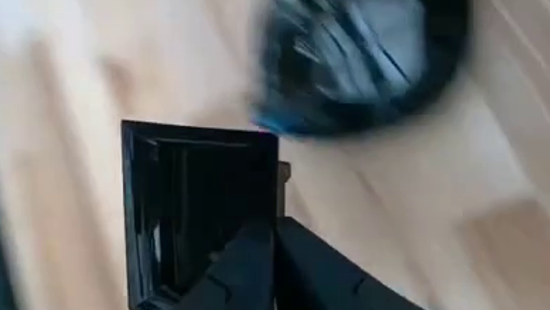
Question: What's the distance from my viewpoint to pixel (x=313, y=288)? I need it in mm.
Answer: 71

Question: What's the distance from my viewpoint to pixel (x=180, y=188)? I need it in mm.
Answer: 124

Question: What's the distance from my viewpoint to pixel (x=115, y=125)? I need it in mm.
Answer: 278

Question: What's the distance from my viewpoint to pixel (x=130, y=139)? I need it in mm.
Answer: 130

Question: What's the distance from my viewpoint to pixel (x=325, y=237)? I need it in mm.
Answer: 216

